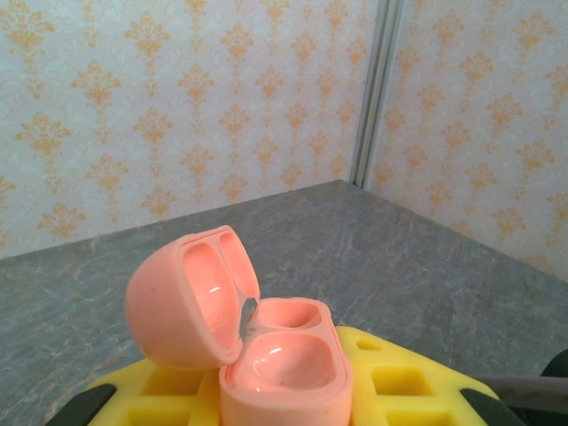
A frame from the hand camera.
Q: Is the point at (36, 337) further back in the scene than the point at (122, 284)? Answer yes or no.
A: No
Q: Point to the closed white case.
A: No closed white case in view
Q: What is the distance between the camera and the point at (410, 384)? I need it in inches. Digits only.
A: 2.8
Q: Please identify which of the point at (171, 48) and the charging case at (282, 364) is nearest the camera.
A: charging case at (282, 364)
